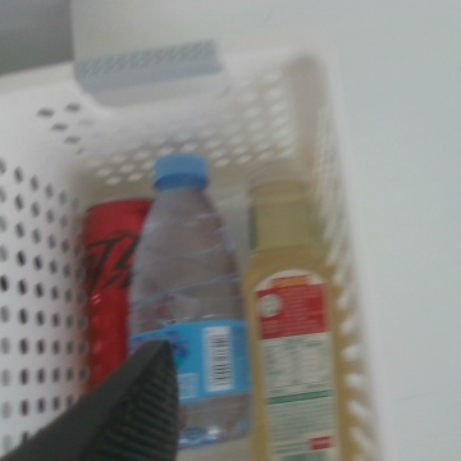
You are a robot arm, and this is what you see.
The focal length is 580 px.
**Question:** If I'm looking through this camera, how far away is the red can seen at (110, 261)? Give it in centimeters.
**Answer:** It's about 36.6 cm away.

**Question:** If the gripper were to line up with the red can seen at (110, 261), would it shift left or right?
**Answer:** Pretty sure it's left.

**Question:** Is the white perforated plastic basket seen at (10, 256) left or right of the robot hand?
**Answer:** It's left for the white perforated plastic basket seen at (10, 256).

